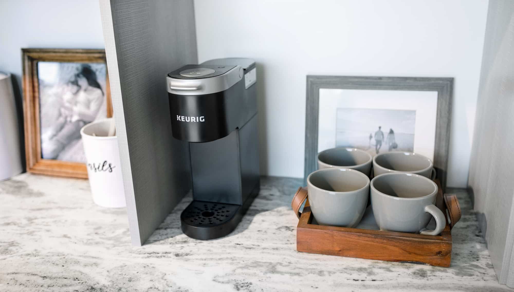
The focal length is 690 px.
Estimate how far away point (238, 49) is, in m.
1.42
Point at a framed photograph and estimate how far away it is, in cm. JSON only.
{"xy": [379, 116], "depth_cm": 137.6}
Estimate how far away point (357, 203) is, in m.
1.18
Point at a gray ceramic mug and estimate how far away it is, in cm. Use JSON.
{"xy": [405, 203], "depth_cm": 113.5}
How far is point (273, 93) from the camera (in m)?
1.43
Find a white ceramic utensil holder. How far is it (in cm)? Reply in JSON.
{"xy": [103, 164], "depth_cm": 135.4}
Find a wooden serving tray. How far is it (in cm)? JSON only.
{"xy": [376, 240], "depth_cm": 115.9}
